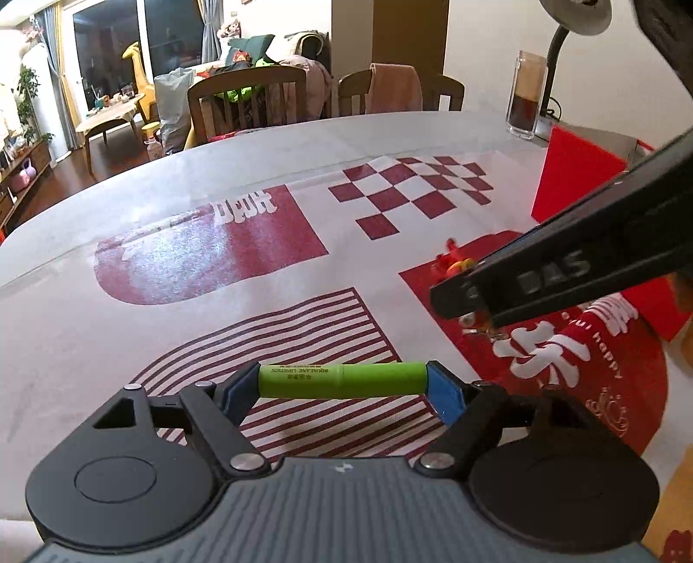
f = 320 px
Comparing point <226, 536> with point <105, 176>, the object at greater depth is point <105, 176>.
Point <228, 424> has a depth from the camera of 7.4cm.
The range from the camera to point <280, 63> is 153.9cm.
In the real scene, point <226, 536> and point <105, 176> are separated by 316.4cm, point to point.
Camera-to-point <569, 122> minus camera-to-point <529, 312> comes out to 57.7cm.
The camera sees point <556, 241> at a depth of 6.6cm.
